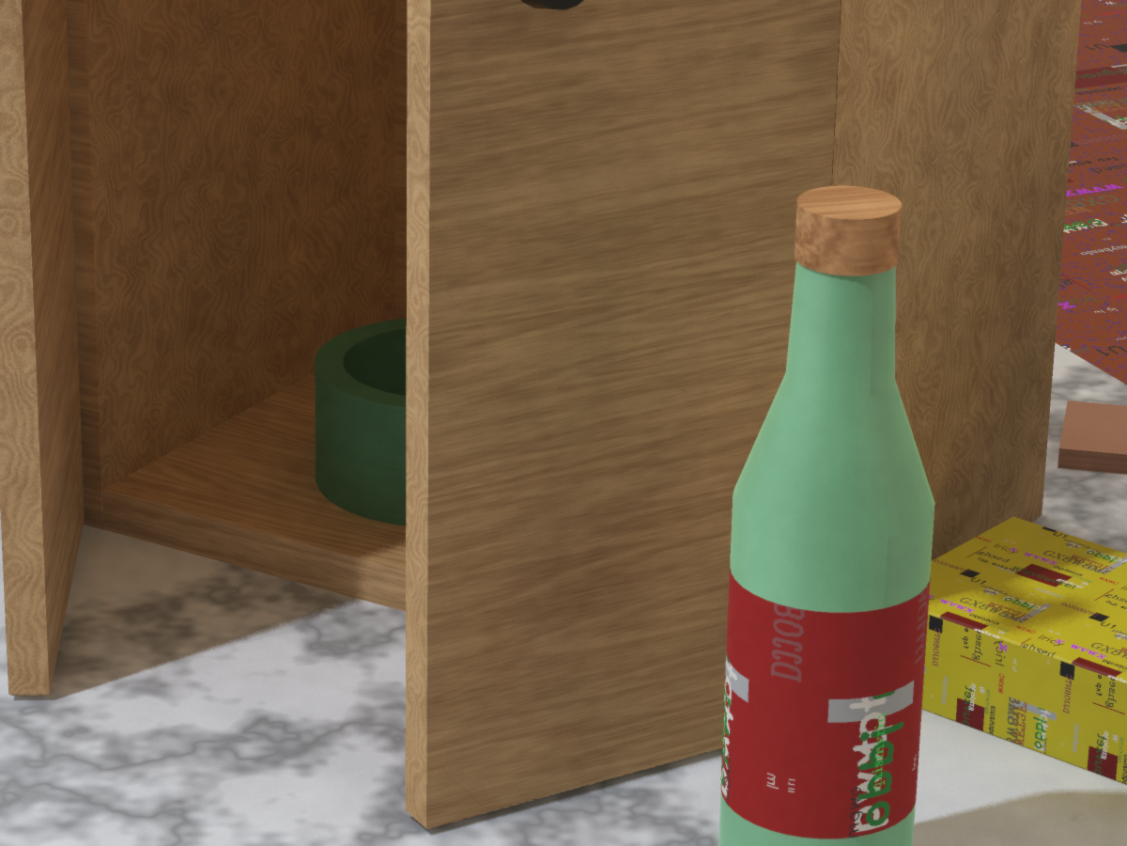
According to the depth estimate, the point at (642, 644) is 1.16 m from the camera.
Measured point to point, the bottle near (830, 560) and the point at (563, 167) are 0.15 m apart.
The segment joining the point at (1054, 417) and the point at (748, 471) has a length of 0.46 m.
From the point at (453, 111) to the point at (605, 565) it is 0.17 m.
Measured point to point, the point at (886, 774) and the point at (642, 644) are 0.13 m apart.
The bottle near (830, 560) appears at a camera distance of 1.03 m.
